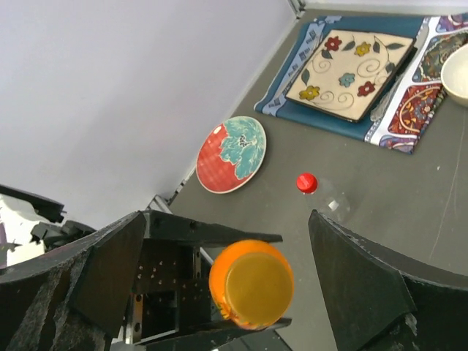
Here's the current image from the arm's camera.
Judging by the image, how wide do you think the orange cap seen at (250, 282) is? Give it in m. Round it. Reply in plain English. The orange cap seen at (250, 282): about 0.06 m.
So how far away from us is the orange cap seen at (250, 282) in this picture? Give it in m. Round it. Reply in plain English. Its depth is about 0.19 m.
